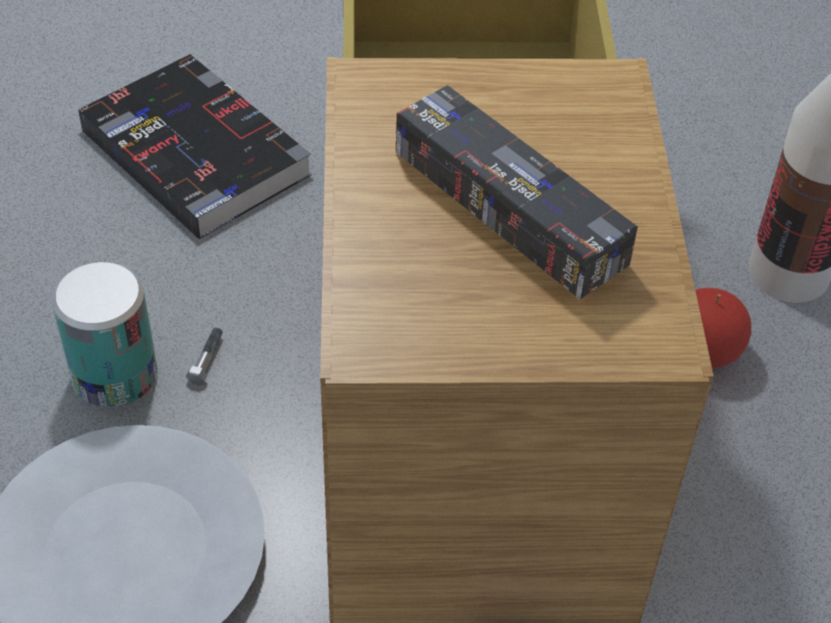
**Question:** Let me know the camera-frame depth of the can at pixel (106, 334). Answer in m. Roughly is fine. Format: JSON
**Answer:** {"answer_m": 1.1}

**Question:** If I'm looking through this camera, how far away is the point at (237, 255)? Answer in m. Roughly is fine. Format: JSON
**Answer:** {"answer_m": 1.3}

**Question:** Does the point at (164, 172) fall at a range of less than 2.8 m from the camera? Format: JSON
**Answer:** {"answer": true}

